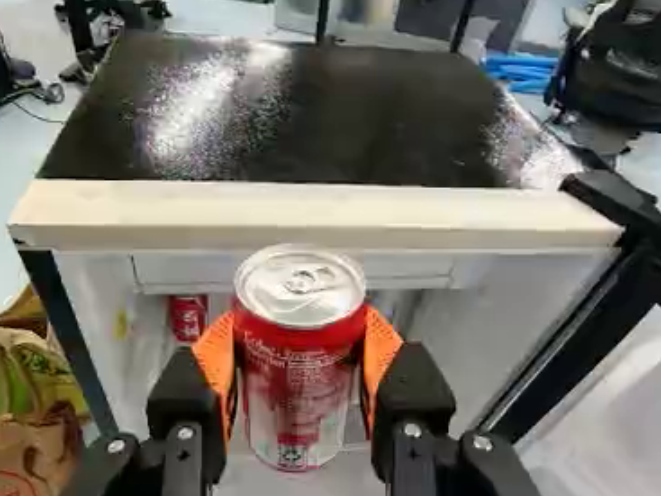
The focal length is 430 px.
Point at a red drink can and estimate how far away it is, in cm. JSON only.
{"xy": [299, 296], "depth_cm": 16.2}
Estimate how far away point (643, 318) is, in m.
0.324
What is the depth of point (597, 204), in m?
0.340
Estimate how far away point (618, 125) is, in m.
1.748
